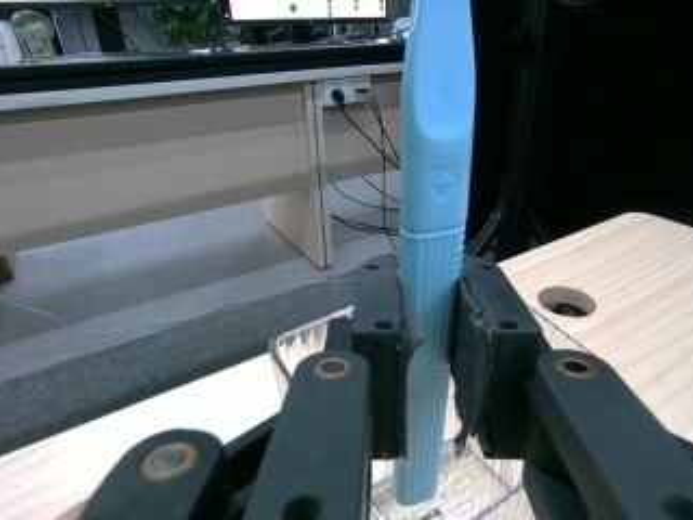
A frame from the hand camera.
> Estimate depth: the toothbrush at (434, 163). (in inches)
3.2 inches
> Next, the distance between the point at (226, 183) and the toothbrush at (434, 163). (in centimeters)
144.4 centimeters
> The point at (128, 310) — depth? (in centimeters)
165.6 centimeters
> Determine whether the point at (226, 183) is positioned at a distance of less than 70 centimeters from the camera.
No
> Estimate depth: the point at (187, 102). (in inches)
51.7 inches
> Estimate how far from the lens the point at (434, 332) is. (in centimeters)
9.7 centimeters
